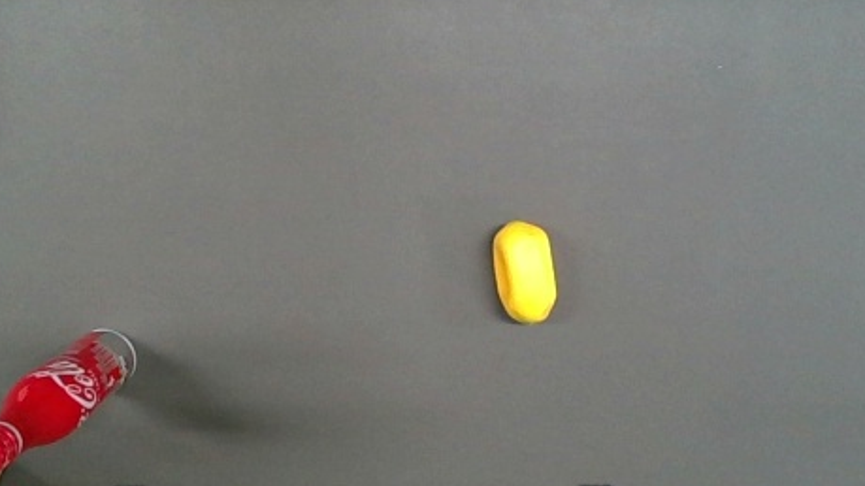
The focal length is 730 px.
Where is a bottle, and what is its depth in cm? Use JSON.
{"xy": [49, 402], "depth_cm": 49.4}
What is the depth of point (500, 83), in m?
0.579
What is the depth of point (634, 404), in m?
0.628
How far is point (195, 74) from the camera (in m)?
0.575
